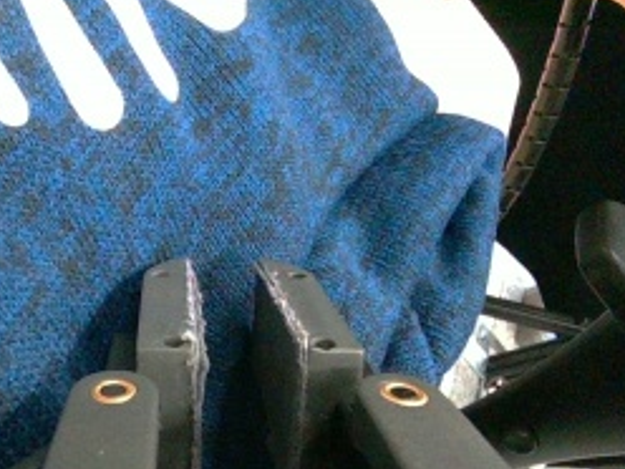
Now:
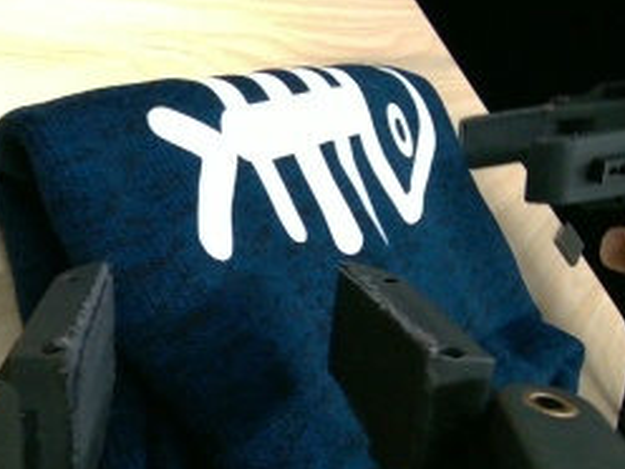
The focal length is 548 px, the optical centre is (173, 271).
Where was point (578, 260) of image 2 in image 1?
out of view
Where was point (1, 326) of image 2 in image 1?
out of view
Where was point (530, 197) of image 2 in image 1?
out of view
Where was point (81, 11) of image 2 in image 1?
out of view
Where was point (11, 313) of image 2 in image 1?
out of view
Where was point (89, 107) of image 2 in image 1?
out of view
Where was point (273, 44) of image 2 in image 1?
out of view
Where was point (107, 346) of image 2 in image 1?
on the gripper
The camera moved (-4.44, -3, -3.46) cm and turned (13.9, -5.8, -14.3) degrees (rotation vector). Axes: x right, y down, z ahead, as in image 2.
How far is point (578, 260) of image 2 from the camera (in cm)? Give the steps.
In image 1: out of view, so can't triangulate
Depth by eye: about 37.8 cm
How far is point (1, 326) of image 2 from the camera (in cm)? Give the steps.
In image 1: out of view, so can't triangulate
Depth by eye: about 12.2 cm
